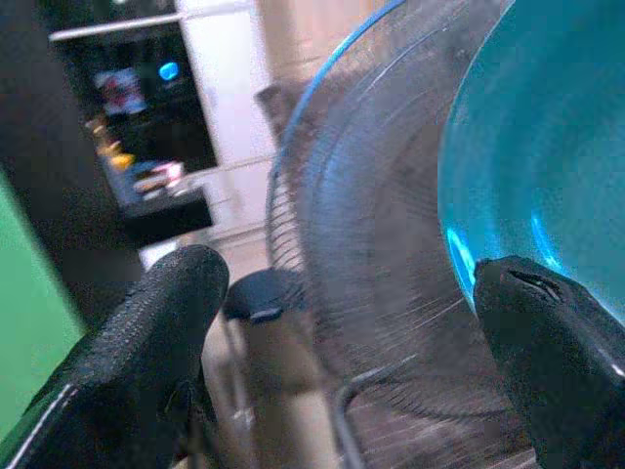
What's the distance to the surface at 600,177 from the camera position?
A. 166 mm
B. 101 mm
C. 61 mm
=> A.
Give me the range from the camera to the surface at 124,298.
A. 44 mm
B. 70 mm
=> B.
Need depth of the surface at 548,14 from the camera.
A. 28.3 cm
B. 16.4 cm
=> B.
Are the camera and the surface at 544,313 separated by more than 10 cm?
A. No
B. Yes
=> A.
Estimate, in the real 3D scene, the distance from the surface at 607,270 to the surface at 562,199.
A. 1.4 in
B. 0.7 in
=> A.
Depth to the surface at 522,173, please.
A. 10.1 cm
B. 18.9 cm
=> B.
